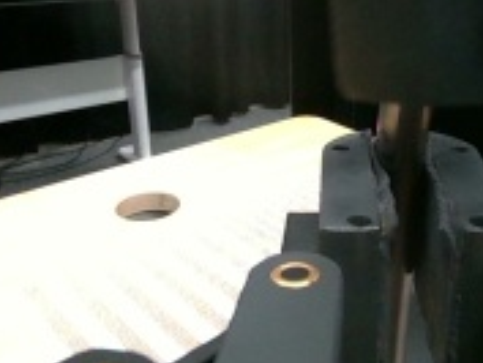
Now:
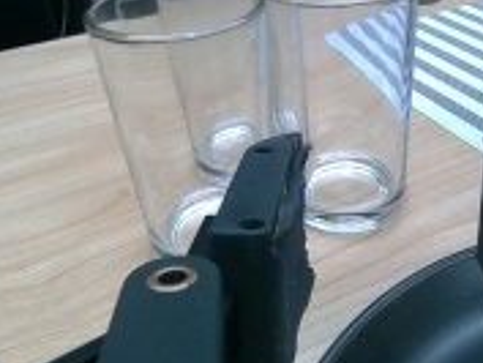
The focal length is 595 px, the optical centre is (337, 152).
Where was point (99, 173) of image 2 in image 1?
out of view
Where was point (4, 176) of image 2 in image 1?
out of view
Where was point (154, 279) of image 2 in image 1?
on the gripper
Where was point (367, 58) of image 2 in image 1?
out of view
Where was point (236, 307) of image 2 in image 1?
on the gripper
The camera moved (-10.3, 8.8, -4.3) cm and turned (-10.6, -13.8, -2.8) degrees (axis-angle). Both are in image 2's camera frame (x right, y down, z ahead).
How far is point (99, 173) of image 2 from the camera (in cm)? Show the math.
Same point in image 1: out of view, so can't triangulate
Estimated depth ≈ 31.4 cm
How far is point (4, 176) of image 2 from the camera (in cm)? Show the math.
Same point in image 1: out of view, so can't triangulate
Estimated depth ≈ 31.4 cm
